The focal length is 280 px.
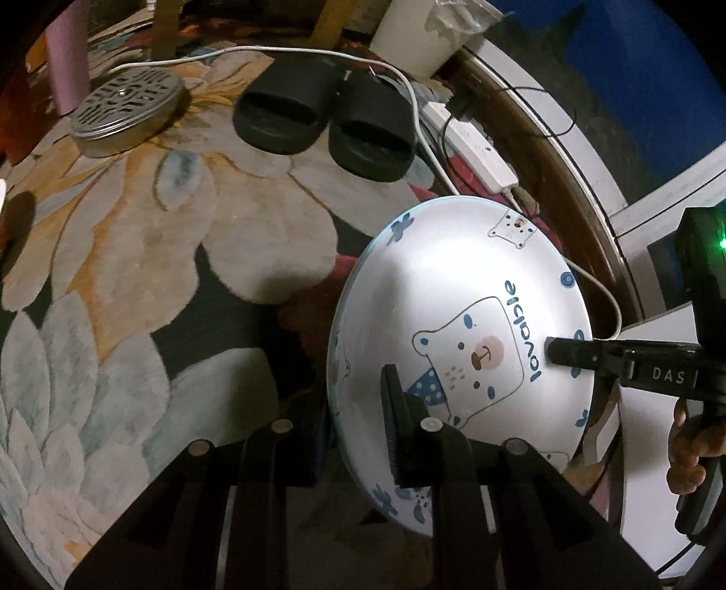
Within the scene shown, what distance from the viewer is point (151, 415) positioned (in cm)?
13.1

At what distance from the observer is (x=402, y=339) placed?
5.38 inches

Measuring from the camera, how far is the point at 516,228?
152mm

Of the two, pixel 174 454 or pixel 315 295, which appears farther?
pixel 315 295

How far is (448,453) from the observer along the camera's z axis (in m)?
0.067

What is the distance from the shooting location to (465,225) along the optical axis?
147 millimetres

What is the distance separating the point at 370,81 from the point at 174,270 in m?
0.286

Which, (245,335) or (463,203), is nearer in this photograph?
(463,203)

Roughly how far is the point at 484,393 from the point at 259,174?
244 mm

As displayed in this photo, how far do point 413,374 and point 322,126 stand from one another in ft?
0.834

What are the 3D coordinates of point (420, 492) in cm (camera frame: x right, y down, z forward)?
(2.7, 8.8, 10.6)

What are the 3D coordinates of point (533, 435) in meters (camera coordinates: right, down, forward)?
(0.114, 0.088, 0.144)

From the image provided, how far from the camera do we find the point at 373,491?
89 millimetres

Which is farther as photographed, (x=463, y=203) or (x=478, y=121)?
(x=478, y=121)

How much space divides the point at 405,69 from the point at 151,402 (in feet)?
2.196

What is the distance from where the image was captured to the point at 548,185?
16.70 inches

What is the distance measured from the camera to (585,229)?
389mm
